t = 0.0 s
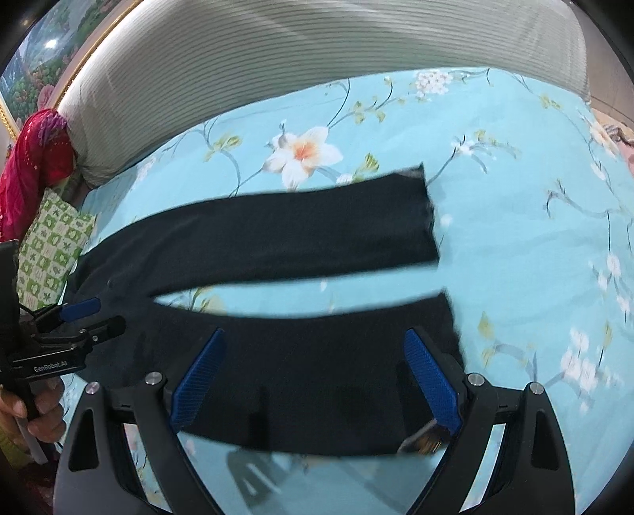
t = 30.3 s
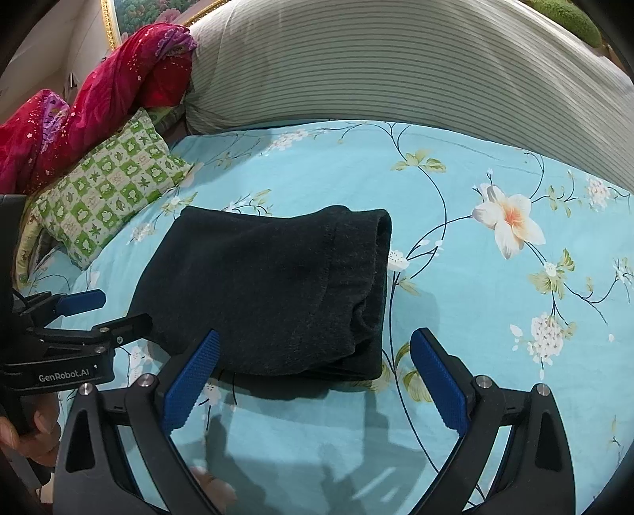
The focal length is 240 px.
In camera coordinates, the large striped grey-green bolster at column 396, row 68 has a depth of 26.5 cm.
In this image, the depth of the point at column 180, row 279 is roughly 19.4 cm.
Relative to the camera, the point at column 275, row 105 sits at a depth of 39.9 cm.
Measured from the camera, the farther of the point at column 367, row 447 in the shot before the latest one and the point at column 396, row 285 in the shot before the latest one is the point at column 396, row 285 in the shot before the latest one.
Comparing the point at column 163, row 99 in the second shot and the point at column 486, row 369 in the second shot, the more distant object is the point at column 163, row 99 in the second shot.
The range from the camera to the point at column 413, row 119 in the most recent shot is 31.7 cm.
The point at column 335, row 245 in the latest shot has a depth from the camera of 15.1 cm.
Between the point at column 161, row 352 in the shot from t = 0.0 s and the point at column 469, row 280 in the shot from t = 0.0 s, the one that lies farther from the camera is the point at column 161, row 352 in the shot from t = 0.0 s.
